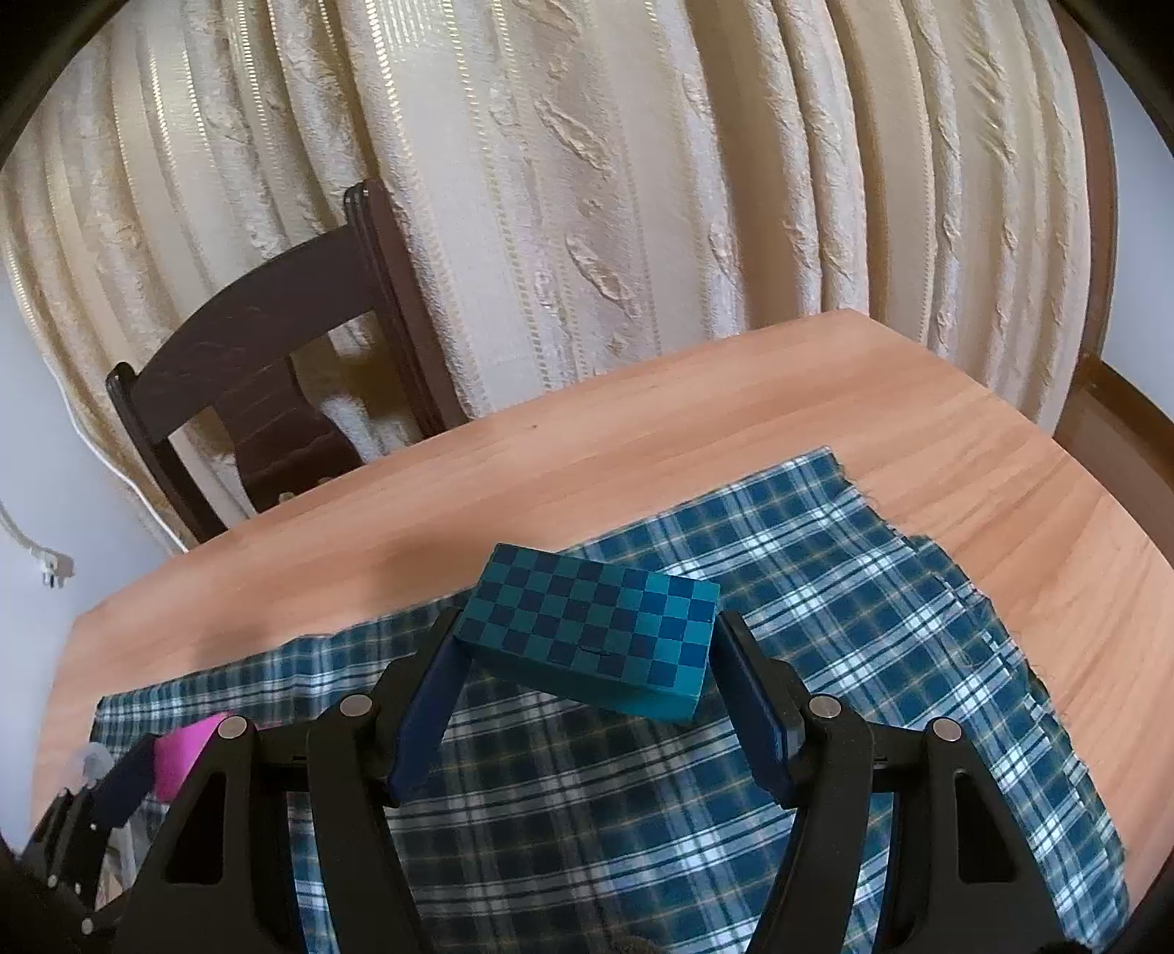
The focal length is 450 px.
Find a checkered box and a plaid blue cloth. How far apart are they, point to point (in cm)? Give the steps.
Checkered box: at (601, 634), depth ≈ 9.7 cm
Plaid blue cloth: at (560, 826), depth ≈ 12.9 cm
Offset in the image plane ≈ 8.7 cm
Depth offset = 12.9 - 9.7 = 3.2 cm
Straight-line distance = sqrt(offset in the image plane^2 + depth offset^2) = sqrt(8.7^2 + 3.2^2) = 9.3 cm
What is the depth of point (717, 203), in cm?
41.9
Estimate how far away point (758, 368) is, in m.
0.32
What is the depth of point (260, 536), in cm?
31.4
